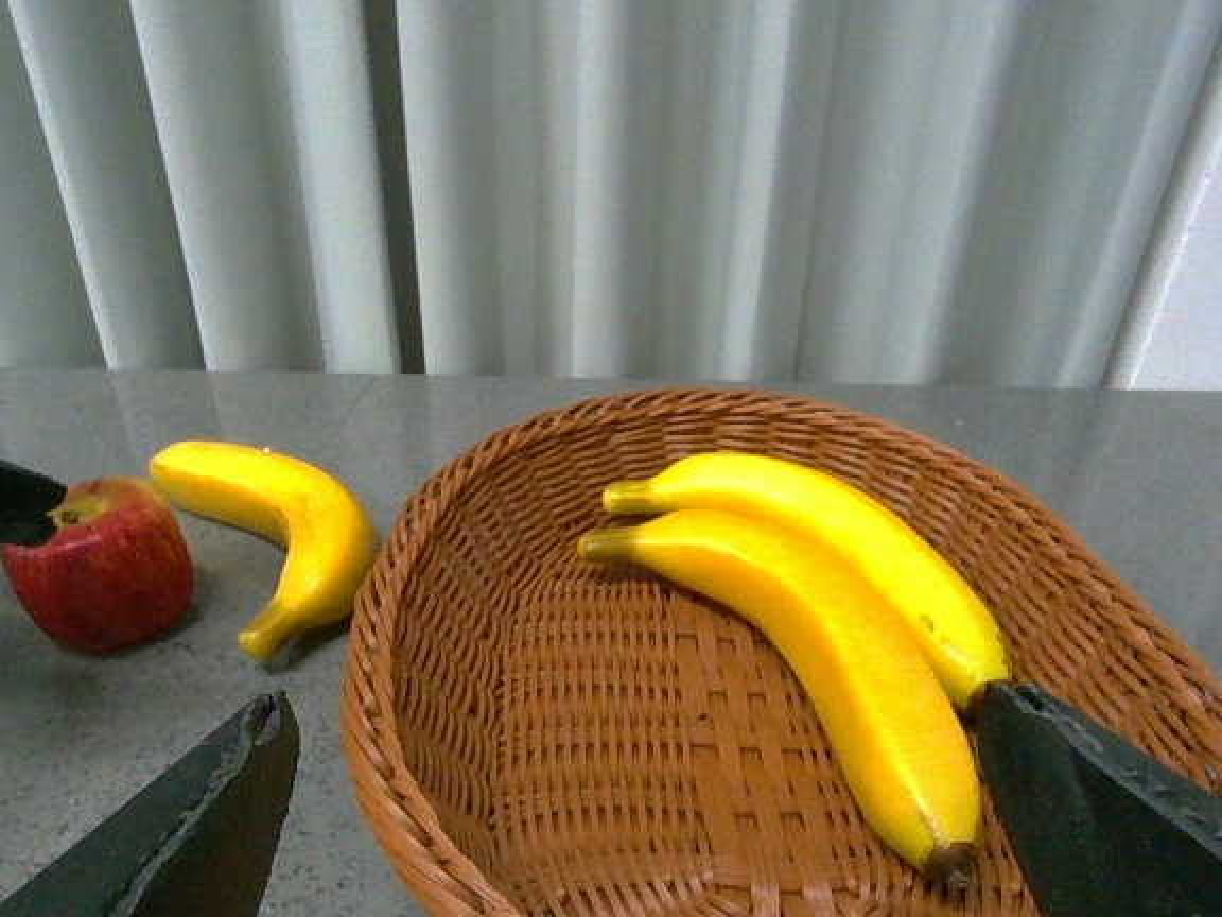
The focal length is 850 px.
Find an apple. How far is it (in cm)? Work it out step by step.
Location: (107, 584)
Edge pixels: (68, 489), (128, 643)
Apparent size = √((128 - 68)² + (643 - 489)²) = 165 px
True size ≈ 6.9 cm
Depth = focal length · true size / apparent size = 850 · 6.9 / 165 = 35.5 cm
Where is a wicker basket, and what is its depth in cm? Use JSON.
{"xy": [597, 775], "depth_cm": 28.1}
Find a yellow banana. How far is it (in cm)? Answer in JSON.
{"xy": [959, 637], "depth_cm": 29.3}
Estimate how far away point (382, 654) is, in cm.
25.6
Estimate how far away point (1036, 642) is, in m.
0.303
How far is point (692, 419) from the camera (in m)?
0.422
